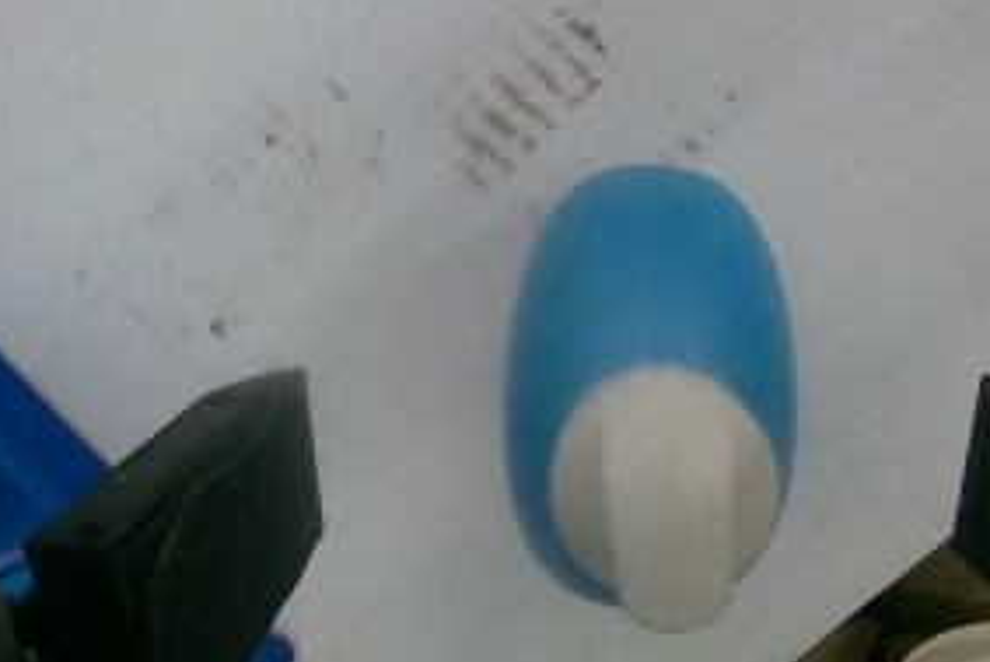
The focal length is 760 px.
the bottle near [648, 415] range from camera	0.104 m
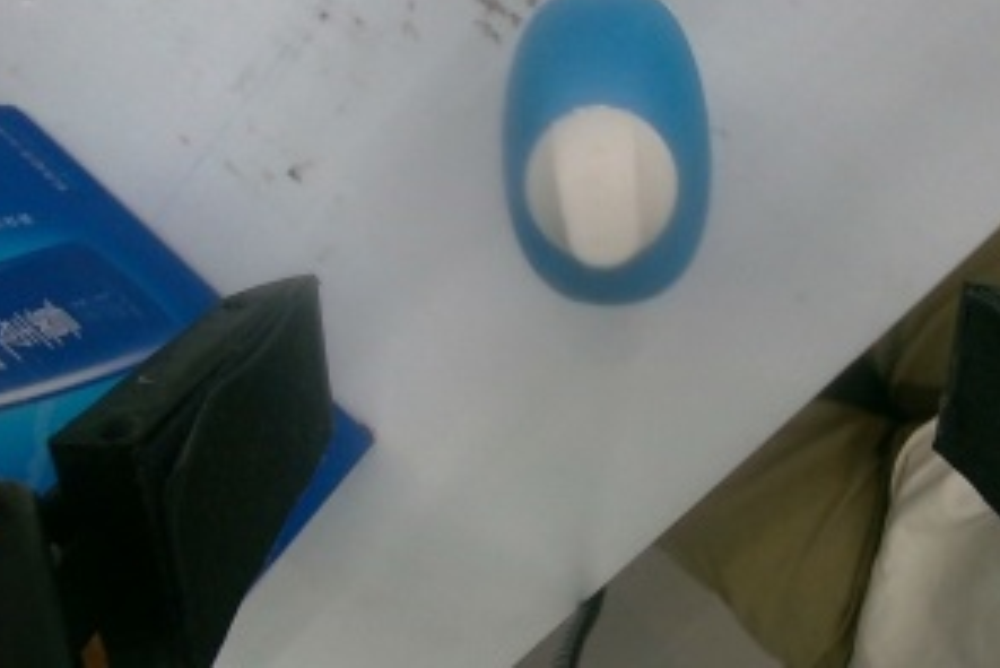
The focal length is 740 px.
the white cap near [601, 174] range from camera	0.151 m
